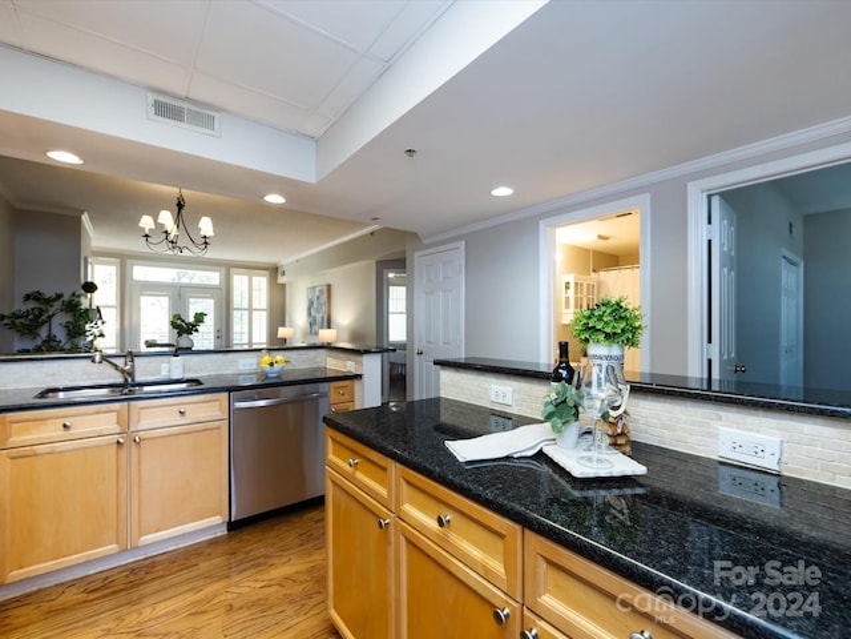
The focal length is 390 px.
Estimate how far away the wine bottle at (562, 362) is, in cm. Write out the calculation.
Opposite edges: (566, 340), (559, 383)
Real size ≈ 15.0 cm
Size in the image = √((566 - 559)² + (383 - 340)²) = 44 px
Distance = focal length · real size / size in the image = 390 · 15.0 / 44 = 133.0 cm
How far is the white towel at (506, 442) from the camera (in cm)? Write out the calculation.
Opposite edges: (453, 455), (555, 434)
Real size ≈ 31.6 cm
Size in the image = √((555 - 453)² + (455 - 434)²) = 104 px
Distance = focal length · real size / size in the image = 390 · 31.6 / 104 = 118.5 cm
